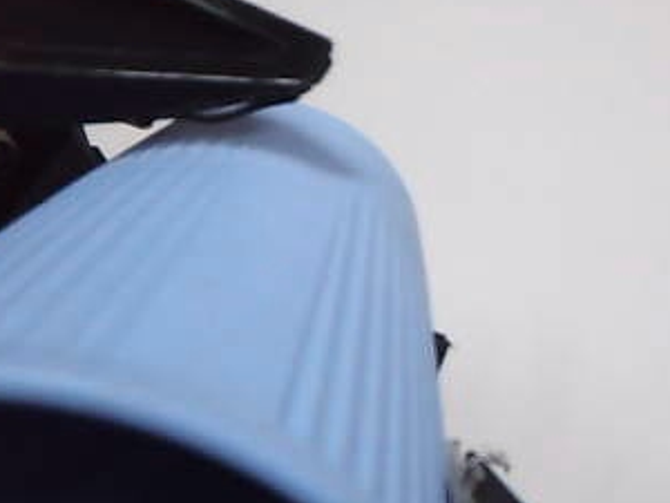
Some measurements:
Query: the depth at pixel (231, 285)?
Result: ~11.1 cm
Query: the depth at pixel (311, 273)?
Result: ~12.3 cm
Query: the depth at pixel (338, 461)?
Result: ~9.1 cm
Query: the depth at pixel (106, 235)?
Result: ~11.7 cm
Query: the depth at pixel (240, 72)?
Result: ~15.6 cm
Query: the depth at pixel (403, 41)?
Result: ~84.9 cm
